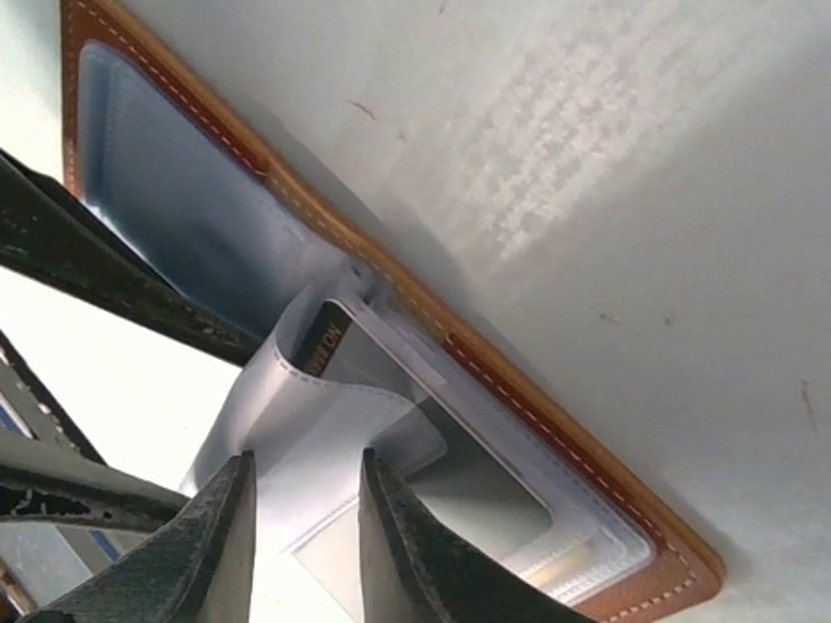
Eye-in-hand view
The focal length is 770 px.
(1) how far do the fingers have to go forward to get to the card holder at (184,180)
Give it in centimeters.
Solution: ~5 centimeters.
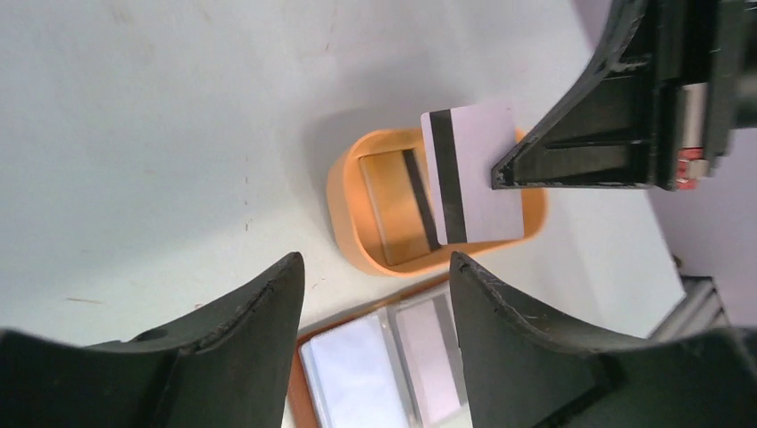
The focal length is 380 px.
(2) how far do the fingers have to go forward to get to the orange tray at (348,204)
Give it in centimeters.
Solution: ~8 centimeters.
